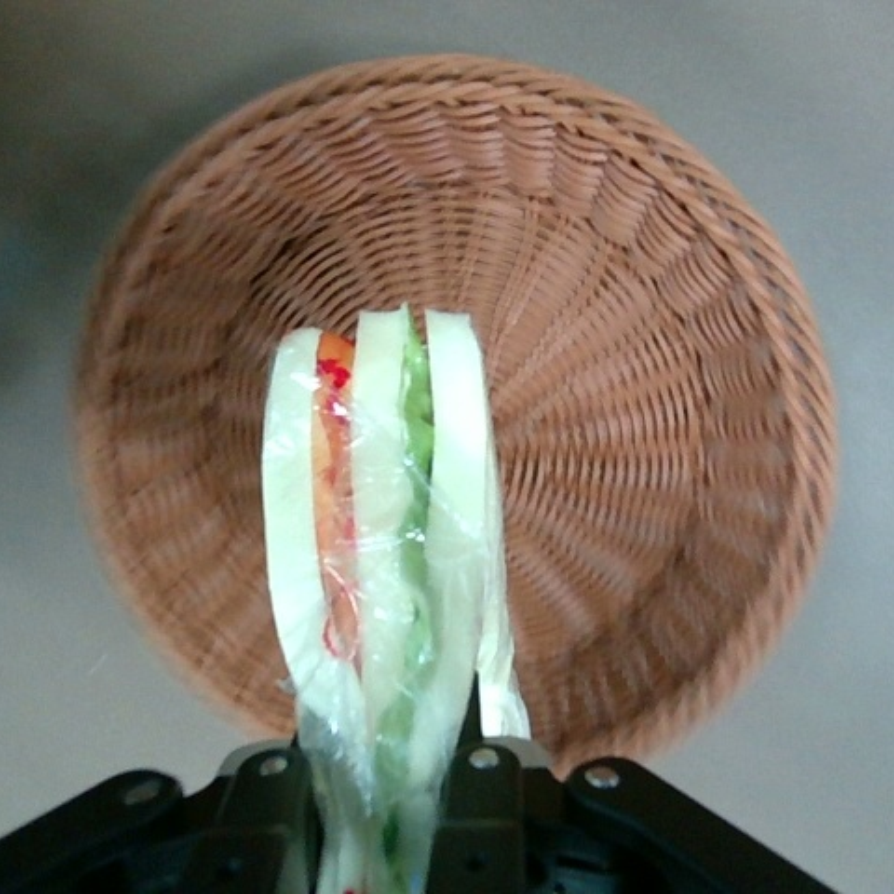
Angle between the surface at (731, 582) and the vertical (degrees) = 27
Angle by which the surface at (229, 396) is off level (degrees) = 5
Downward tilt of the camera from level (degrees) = 72
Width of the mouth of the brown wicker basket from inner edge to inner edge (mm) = 264
